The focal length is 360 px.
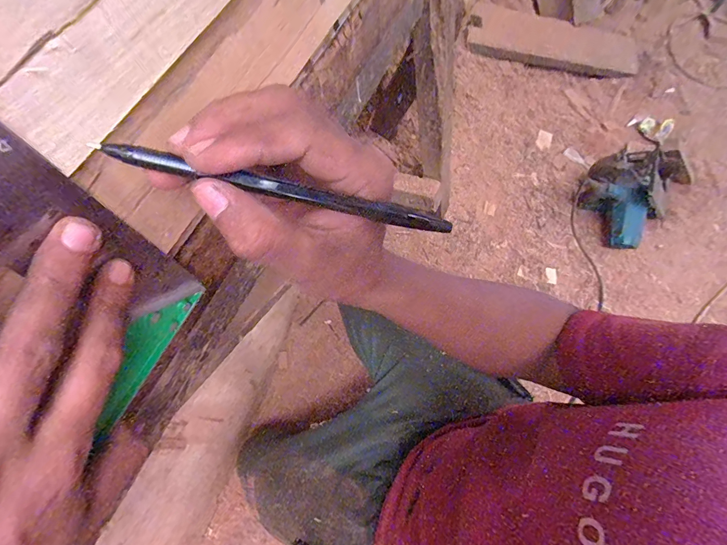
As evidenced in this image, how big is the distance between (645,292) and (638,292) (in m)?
0.018

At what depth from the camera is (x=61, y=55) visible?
0.423 ft

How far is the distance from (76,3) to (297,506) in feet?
2.083

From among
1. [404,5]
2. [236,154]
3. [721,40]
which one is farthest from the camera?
[721,40]

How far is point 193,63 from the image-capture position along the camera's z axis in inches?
7.14

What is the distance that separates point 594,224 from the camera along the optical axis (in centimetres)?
100.4

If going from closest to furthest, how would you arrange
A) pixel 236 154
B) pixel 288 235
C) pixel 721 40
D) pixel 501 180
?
pixel 236 154 < pixel 288 235 < pixel 501 180 < pixel 721 40

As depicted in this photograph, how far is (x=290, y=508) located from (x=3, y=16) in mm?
643

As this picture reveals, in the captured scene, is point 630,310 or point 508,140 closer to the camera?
point 630,310

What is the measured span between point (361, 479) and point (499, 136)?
3.386 feet

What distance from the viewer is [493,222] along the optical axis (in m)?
1.014

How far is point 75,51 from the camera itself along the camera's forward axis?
13.3 cm

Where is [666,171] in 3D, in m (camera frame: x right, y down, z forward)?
(0.761, -0.252, 0.913)

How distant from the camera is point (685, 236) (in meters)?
1.009

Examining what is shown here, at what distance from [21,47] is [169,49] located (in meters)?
0.059

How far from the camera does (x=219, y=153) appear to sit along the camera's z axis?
135mm

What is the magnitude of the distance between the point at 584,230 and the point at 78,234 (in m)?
1.147

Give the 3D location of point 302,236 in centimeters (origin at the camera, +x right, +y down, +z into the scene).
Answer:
(-2.8, -1.7, 16.7)

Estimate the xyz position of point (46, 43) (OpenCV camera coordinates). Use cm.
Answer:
(-10.8, -7.8, 12.4)

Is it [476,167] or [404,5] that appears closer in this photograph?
[404,5]

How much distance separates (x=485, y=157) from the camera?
109.5cm

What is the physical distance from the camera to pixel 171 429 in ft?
1.656

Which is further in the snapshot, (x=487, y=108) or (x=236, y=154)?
(x=487, y=108)
